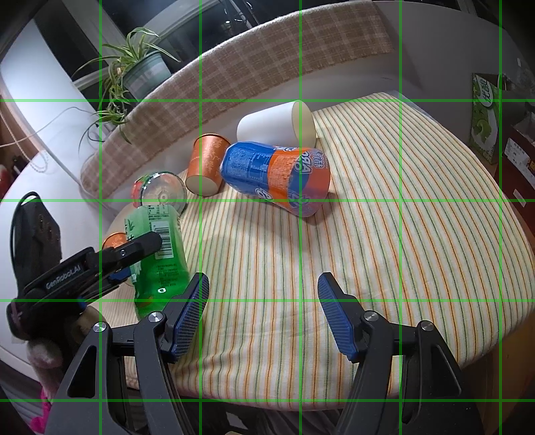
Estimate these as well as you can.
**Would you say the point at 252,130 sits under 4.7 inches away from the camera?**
no

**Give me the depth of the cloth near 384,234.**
around 6.0 inches

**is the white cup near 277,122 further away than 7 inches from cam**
yes

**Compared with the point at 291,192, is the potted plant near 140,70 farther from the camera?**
yes

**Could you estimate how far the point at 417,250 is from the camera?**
around 5.1 inches

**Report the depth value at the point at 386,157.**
around 7.8 inches

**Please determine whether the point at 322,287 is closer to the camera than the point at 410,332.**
no

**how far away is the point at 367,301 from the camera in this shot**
around 5.1 inches

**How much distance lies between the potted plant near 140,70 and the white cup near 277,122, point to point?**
around 18.2 inches

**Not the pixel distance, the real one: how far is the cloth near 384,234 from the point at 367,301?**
around 2.3 inches

